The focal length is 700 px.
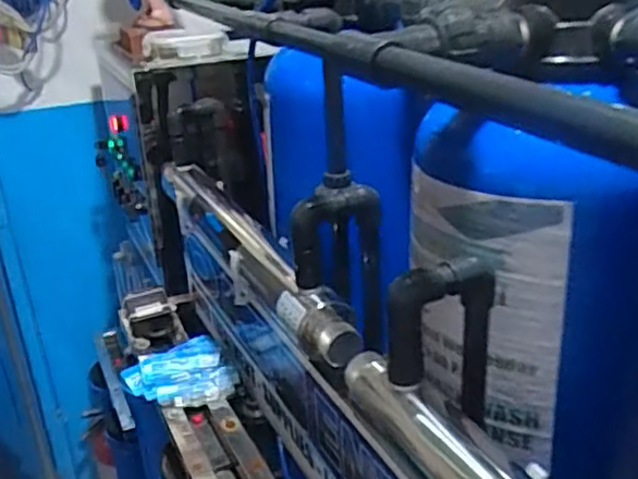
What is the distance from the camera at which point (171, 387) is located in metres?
0.925

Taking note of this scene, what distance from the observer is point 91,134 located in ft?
4.822

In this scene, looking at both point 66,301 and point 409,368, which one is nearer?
point 409,368

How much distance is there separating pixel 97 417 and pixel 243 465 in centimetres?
102.6

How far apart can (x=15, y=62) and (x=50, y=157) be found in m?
0.214

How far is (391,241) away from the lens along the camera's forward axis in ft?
3.355

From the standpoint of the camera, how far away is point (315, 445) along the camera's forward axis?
0.759 meters

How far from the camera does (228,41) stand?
1.167 metres

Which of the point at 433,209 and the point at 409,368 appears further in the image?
the point at 433,209

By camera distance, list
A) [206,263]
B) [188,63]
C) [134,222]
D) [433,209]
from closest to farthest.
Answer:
[433,209] → [206,263] → [188,63] → [134,222]

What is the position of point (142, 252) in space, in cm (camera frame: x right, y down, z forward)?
(-37.7, 2.7, 149.5)

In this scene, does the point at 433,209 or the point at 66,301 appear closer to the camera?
the point at 433,209

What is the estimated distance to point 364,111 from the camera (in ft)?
2.961

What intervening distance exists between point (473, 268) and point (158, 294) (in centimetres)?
70.0

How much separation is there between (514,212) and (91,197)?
123.3 cm

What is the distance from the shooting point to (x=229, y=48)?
119.5 centimetres

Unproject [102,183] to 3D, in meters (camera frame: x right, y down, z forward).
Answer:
(-0.471, -0.122, 1.533)

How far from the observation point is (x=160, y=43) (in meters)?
1.238

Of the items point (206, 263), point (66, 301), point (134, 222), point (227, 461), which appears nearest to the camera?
point (227, 461)

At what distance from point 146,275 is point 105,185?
217 mm

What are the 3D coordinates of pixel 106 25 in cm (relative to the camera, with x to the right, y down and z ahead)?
(-47.2, -47.5, 156.2)

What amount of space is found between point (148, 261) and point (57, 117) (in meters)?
0.365

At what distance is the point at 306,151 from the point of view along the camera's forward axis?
890 mm
